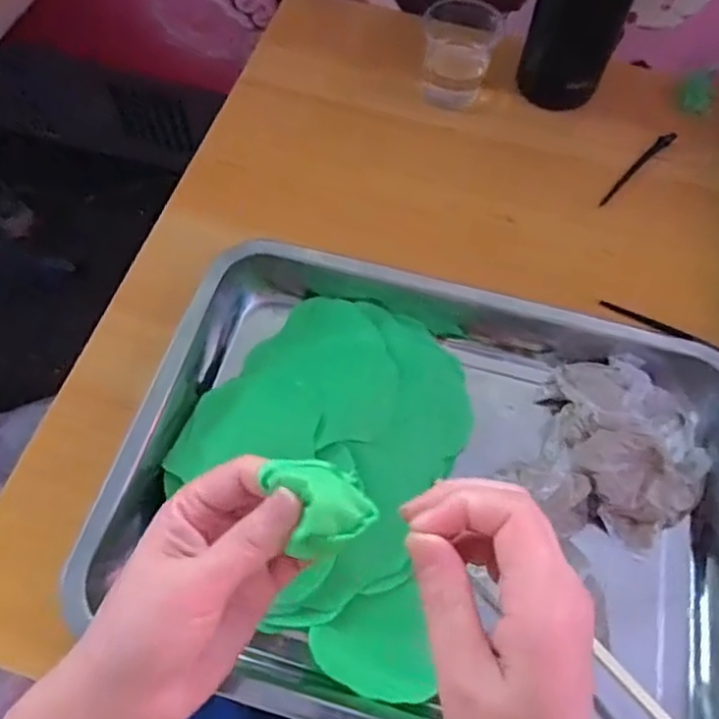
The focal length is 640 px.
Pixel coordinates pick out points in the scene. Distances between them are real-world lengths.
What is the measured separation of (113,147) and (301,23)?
2.029 ft

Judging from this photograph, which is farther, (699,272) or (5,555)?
(699,272)

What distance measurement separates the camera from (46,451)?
0.409 metres

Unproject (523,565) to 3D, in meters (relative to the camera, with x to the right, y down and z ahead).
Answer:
(0.058, 0.073, 0.229)

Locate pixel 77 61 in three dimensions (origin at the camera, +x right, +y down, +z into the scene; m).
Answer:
(-0.454, -0.479, 1.021)

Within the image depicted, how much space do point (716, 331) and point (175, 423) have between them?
1.207 feet

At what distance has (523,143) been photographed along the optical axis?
54.7 centimetres

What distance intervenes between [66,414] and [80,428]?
0.043 feet

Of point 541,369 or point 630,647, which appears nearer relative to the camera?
point 630,647

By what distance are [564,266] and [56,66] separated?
3.011 feet

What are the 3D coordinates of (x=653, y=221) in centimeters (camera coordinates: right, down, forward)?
(23.2, -10.9, 50.9)

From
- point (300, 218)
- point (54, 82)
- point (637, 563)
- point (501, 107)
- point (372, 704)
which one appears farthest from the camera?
point (54, 82)

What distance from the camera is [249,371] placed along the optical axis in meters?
0.407

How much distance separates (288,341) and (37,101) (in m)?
0.859

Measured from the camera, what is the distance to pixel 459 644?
0.231 metres

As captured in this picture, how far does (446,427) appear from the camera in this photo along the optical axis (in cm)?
40.4

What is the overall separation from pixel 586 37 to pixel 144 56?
804 mm

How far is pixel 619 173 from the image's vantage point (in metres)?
0.537

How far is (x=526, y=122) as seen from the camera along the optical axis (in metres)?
0.565

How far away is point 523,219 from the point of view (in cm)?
50.9

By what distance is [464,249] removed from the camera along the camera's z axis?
0.500m

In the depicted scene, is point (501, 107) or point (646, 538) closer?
point (646, 538)

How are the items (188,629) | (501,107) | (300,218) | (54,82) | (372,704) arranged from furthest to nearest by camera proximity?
1. (54,82)
2. (501,107)
3. (300,218)
4. (372,704)
5. (188,629)
